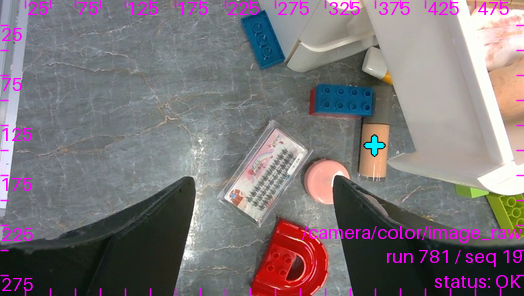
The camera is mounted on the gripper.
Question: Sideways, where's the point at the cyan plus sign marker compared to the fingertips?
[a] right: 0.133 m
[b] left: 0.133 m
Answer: a

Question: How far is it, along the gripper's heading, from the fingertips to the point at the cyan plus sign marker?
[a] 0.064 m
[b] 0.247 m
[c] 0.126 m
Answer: c

